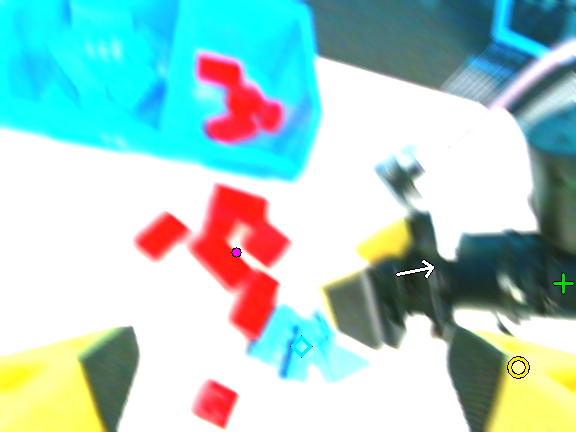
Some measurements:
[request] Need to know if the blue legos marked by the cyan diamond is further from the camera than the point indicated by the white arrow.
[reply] Yes.
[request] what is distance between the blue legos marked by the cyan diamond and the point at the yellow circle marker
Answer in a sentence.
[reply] The Euclidean distance from the blue legos marked by the cyan diamond to the point at the yellow circle marker measures 0.288 m.
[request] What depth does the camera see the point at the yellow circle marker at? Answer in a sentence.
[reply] The point at the yellow circle marker is at a depth of 0.068 m.
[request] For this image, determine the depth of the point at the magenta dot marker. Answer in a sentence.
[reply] The distance from the camera to the point at the magenta dot marker comes out to 0.365 m.
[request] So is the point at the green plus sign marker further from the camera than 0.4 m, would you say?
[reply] No.
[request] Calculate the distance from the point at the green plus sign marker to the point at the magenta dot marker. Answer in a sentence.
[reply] The distance of the point at the green plus sign marker from the point at the magenta dot marker is about 0.270 m.
